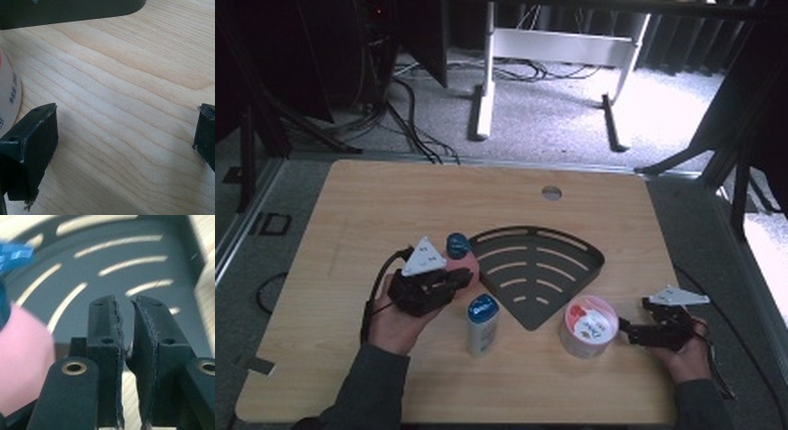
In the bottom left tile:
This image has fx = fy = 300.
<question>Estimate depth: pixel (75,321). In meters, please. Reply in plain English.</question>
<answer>Pixel (75,321) is at a depth of 0.282m.</answer>
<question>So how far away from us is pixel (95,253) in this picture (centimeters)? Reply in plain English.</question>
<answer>Pixel (95,253) has a depth from the camera of 34.7cm.</answer>
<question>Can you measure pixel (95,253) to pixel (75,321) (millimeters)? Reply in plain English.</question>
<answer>Taking depth into account, pixel (95,253) and pixel (75,321) are 104mm apart.</answer>
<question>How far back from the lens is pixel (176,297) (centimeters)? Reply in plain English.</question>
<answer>Pixel (176,297) has a depth from the camera of 31.5cm.</answer>
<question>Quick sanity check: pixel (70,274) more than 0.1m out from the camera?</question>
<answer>Yes</answer>
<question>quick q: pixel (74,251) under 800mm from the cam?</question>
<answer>Yes</answer>
